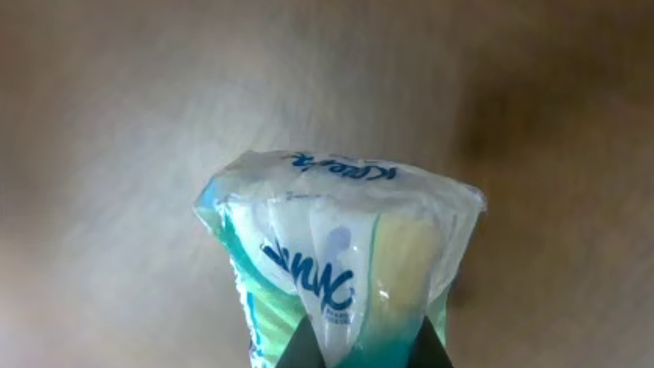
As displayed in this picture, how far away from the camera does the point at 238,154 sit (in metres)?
0.161

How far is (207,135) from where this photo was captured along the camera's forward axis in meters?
0.168

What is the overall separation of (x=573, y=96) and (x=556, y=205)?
0.024 meters

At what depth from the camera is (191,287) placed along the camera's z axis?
0.640 feet

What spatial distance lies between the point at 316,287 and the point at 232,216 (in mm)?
21

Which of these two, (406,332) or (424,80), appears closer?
(406,332)

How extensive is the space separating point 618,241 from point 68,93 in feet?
0.660

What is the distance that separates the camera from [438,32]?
0.113 metres

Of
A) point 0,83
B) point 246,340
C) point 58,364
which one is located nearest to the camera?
point 246,340

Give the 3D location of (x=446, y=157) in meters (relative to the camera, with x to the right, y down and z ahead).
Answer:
(0.029, -0.006, 0.121)

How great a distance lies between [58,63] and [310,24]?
0.126 m

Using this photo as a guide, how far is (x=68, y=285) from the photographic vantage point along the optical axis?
252 mm

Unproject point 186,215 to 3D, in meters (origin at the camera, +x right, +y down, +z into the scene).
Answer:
(-0.049, 0.011, 0.185)

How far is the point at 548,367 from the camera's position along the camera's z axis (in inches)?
4.76

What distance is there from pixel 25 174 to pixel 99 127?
0.072 m

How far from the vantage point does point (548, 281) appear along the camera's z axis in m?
0.115

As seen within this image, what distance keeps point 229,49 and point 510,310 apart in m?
0.107

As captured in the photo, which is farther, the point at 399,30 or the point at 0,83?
the point at 0,83

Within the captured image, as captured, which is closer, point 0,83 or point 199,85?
point 199,85

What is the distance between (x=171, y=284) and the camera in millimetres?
202

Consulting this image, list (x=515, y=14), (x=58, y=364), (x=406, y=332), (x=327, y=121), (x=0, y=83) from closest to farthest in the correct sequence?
(x=406, y=332) < (x=515, y=14) < (x=327, y=121) < (x=0, y=83) < (x=58, y=364)

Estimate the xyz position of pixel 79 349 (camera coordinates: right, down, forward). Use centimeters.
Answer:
(-12.3, 8.3, 26.6)

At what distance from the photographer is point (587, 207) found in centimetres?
10.5
